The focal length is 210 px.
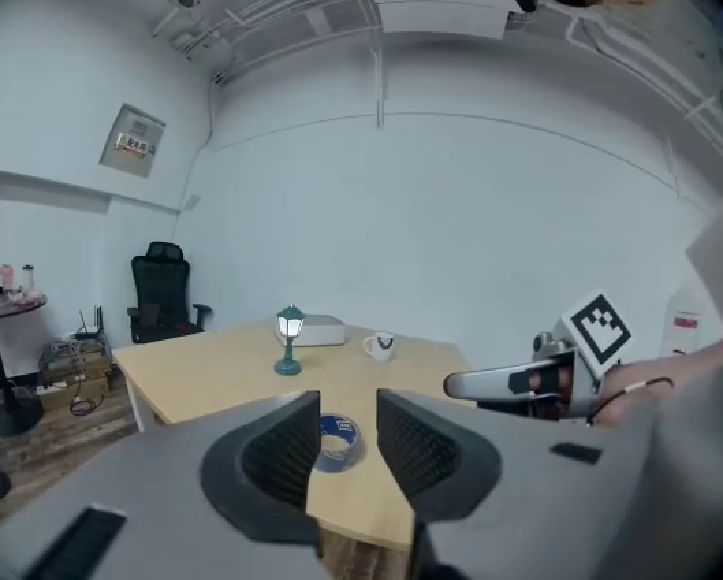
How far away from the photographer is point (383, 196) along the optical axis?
113.5 cm

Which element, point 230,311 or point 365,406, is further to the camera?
point 230,311

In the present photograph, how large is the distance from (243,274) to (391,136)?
1.41 m

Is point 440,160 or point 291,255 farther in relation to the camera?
point 291,255

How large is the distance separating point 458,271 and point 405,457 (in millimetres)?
1099

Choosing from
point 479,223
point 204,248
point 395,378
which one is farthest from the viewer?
point 204,248

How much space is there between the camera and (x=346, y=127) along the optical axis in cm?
118.2

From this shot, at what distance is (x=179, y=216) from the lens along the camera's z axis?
4.917 feet

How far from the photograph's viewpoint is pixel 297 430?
0.270 feet

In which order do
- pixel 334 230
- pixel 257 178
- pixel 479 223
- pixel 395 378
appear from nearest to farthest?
pixel 395 378 → pixel 479 223 → pixel 334 230 → pixel 257 178

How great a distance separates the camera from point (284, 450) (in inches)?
2.81

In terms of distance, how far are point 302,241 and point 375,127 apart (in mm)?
892

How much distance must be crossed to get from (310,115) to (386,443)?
72.95 inches

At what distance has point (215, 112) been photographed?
1.49 m

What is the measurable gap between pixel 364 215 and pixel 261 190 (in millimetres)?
846

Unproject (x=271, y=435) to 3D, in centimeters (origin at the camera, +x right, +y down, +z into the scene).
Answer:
(-3.4, 5.7, 6.5)

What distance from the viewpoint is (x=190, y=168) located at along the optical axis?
1470 mm

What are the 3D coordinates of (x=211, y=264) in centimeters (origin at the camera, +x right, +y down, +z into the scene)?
(-128.0, -21.4, 149.4)

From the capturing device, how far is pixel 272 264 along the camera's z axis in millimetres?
1337

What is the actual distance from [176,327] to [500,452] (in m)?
2.10

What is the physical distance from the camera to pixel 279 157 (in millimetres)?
1314

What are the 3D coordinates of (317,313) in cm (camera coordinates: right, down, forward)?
(-27.3, 15.2, 126.7)

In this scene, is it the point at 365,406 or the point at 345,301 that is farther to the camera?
the point at 345,301
